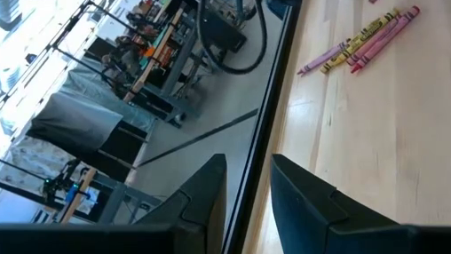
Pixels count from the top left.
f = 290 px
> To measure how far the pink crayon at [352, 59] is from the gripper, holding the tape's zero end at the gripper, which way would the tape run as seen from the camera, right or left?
right
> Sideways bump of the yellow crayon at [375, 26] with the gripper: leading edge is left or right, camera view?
right
